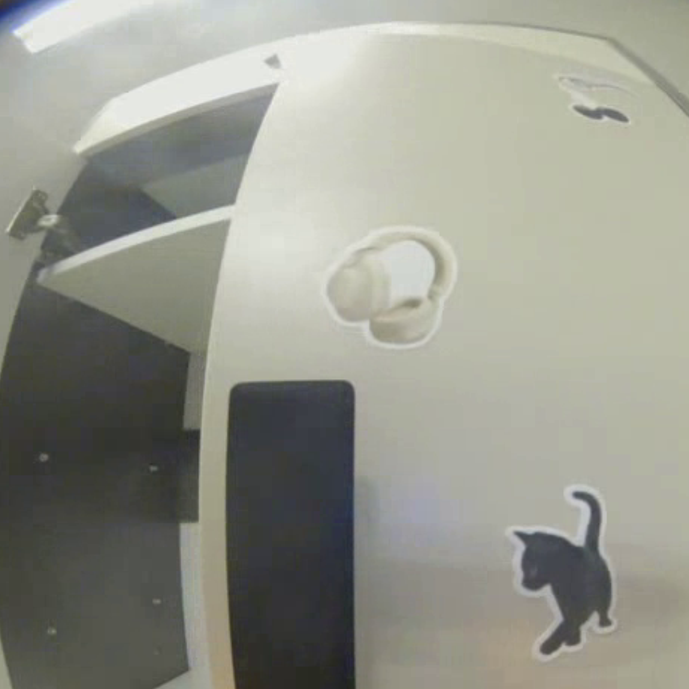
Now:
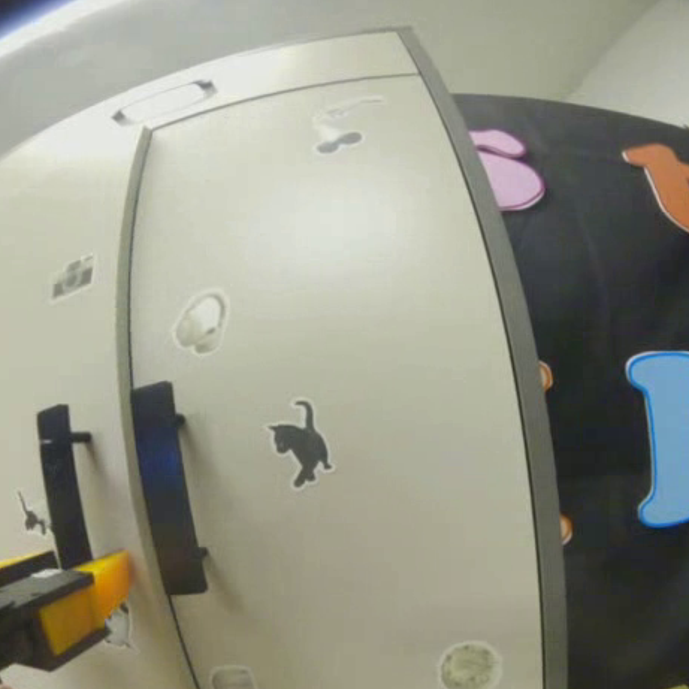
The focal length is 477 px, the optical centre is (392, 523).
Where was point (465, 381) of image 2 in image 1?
out of view
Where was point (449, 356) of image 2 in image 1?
out of view
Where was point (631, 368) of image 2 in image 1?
out of view
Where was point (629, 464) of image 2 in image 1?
out of view
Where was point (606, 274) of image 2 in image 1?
out of view
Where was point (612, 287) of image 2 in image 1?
out of view
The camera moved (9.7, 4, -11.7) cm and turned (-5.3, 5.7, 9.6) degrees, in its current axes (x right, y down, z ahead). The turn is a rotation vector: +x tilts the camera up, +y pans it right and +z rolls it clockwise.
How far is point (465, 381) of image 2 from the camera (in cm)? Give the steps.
Match in image 1: out of view, so can't triangulate
Depth by eye ≈ 27.1 cm
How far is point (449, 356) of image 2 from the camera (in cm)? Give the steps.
Match in image 1: out of view, so can't triangulate
Depth by eye ≈ 26.9 cm
